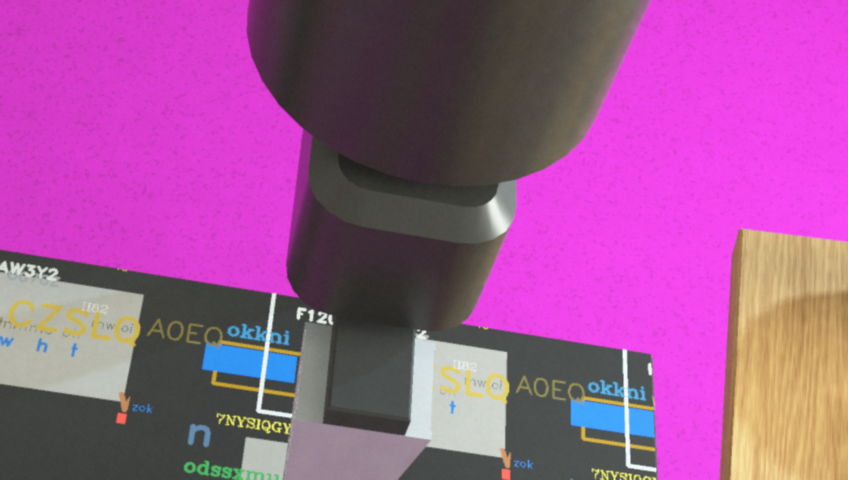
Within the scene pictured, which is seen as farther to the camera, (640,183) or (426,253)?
(640,183)

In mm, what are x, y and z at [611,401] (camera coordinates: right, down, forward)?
(48, 41, 364)

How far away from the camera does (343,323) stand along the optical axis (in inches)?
10.24

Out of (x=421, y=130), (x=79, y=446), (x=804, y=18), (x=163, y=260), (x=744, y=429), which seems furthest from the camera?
(x=804, y=18)

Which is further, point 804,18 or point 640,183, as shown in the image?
point 804,18

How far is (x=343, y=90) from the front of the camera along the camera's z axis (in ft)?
0.73

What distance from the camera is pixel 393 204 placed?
235 mm

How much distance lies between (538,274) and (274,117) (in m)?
0.40

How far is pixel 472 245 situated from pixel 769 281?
1.837 feet

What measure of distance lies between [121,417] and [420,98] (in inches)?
5.84

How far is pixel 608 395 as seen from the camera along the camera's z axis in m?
0.36

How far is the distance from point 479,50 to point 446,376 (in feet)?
0.53

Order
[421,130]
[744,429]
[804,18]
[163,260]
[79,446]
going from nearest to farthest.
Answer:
[421,130]
[79,446]
[744,429]
[163,260]
[804,18]

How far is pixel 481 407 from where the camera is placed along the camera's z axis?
35.5cm

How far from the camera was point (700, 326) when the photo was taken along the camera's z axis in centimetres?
161.0

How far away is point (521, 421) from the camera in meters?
0.36

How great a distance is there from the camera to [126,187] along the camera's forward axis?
1736 mm

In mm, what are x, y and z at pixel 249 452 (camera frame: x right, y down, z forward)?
(-41, 50, 335)

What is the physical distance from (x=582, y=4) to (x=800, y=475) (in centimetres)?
54.4

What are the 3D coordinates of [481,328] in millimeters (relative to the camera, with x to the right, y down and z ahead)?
(15, 23, 368)

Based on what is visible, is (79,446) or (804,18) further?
(804,18)

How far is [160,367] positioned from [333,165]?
124mm

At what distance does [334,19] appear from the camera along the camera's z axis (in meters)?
0.21
